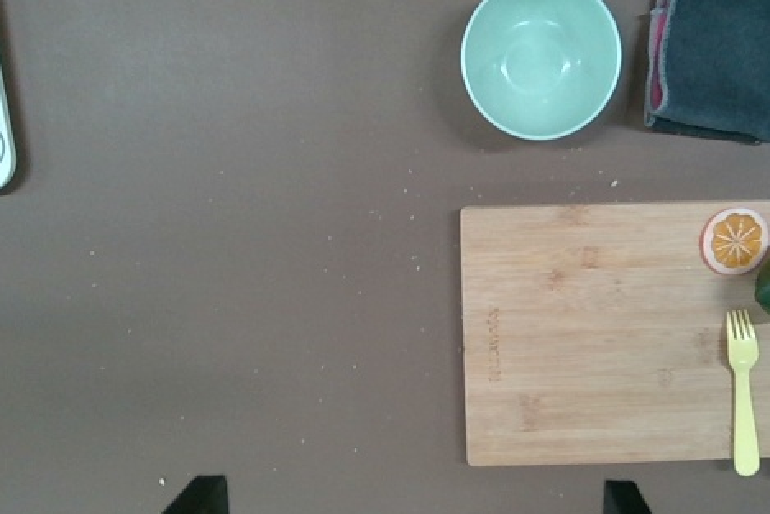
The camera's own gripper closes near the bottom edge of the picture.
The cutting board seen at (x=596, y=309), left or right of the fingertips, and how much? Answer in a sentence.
It's 13.0cm to the right.
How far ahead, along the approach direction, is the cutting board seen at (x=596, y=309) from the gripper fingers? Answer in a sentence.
That'd be 38.7cm.
